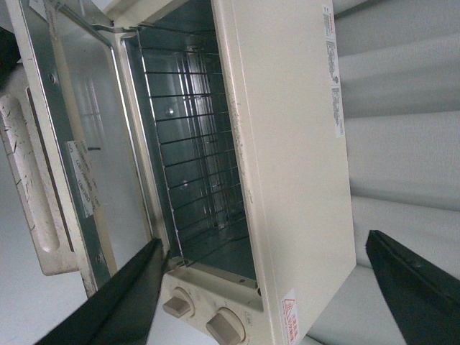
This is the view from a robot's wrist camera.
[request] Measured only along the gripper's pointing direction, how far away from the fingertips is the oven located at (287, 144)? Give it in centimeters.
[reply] Approx. 16.2 centimeters
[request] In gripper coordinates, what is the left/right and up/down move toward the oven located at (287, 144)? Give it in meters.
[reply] Right 0.043 meters, down 0.035 meters
